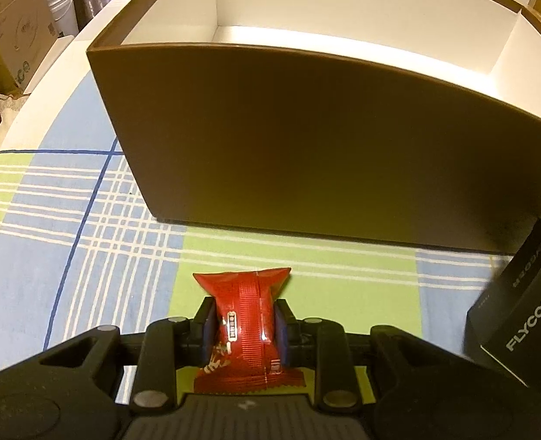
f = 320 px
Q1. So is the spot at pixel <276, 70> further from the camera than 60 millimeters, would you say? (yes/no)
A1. yes

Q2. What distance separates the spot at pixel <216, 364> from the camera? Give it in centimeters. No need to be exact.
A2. approx. 11 centimeters

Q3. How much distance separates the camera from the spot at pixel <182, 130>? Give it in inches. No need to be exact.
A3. approx. 5 inches

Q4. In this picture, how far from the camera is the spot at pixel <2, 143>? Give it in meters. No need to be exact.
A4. approx. 0.22 meters

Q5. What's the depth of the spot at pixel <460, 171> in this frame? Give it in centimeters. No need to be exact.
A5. approx. 13 centimeters

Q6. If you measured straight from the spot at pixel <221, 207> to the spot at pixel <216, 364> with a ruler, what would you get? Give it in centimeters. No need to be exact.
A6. approx. 9 centimeters

